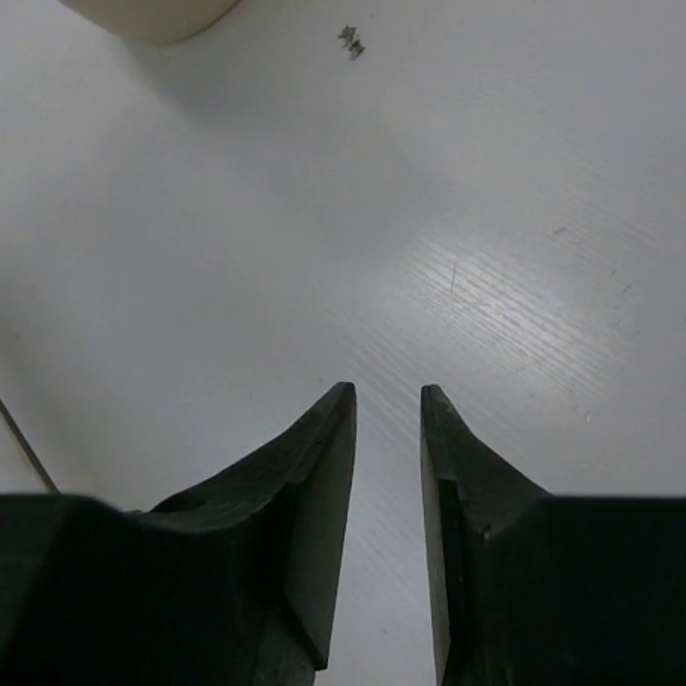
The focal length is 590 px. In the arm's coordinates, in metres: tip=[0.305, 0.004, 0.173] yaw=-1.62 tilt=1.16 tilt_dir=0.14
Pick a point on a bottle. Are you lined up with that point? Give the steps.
Bottle: pixel (158, 5)
Where the gripper would land, going straight down: (528, 435)
Offset right in the image ≈ -0.253 m
Offset up in the image ≈ 0.319 m
Image right, in the arm's axes = (cos(yaw), sin(yaw)) = (cos(-1.62), sin(-1.62)) = (-0.049, -0.999)
Image up, in the arm's axes = (-sin(yaw), cos(yaw)) = (0.999, -0.049)
Move = offset right × image right + offset up × image up = -0.253 × (-0.049, -0.999) + 0.319 × (0.999, -0.049) = (0.331, 0.237) m
Target = tip + move = (0.305, 0.004) + (0.331, 0.237) = (0.636, 0.241) m
Length of the move = √(0.331² + 0.237²) = 0.407 m
Lined up (within 0.02 m)? 0.407 ≥ 0.02, so no
